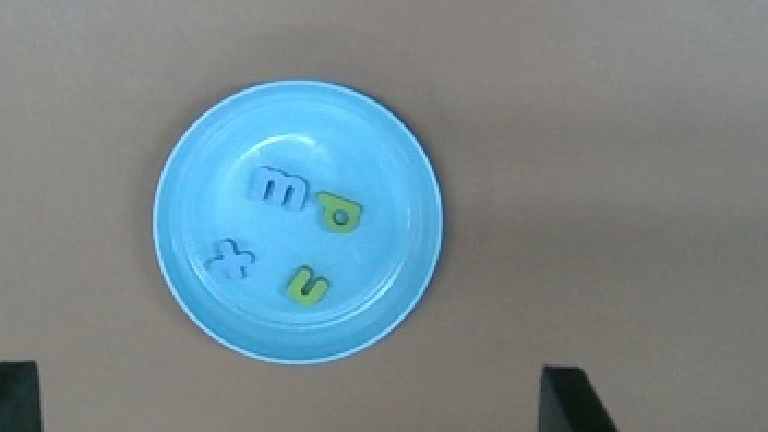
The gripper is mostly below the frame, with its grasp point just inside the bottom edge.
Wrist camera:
Input: Tell me whether the jaws would still fall short of the blue plate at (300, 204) once pushed 30 cm along their axis. Write 1 for yes and 0 for no.
Output: 1
